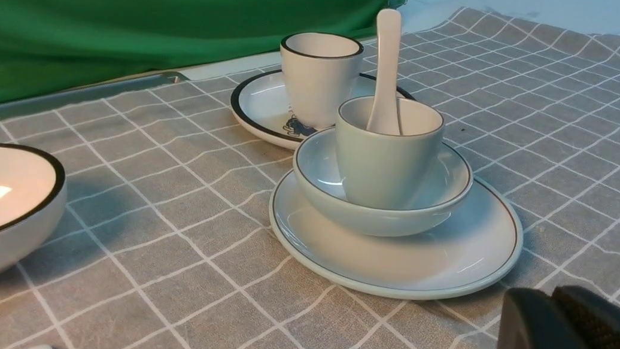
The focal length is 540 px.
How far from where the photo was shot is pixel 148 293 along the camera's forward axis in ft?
1.104

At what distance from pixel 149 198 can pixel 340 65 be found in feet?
0.651

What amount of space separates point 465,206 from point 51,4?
444mm

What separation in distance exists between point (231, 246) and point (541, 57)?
0.616 m

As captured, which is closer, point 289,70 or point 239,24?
point 289,70

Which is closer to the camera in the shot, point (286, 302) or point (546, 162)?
point (286, 302)

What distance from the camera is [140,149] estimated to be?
0.488 m

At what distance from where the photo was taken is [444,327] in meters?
0.324

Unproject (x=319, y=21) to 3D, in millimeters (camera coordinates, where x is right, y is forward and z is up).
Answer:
(14, 780, 218)

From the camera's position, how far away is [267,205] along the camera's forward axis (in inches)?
16.54

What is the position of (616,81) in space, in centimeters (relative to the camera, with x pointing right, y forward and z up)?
(41.7, 72.6, 12.8)

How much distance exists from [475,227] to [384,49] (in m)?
0.150

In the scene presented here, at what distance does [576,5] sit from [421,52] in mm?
518

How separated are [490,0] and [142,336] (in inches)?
39.16

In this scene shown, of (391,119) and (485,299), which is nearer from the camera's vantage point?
(485,299)

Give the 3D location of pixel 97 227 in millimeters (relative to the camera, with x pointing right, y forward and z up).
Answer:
(-150, 391, -37)

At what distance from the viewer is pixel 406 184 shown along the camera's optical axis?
14.23 inches

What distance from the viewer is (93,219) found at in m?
0.399

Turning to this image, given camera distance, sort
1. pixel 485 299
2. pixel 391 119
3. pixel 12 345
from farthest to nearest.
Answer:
pixel 391 119, pixel 485 299, pixel 12 345

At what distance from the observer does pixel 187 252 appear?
371 millimetres

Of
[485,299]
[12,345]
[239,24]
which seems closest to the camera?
[12,345]

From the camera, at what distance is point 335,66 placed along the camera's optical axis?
482 mm

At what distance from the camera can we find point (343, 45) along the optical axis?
20.66 inches
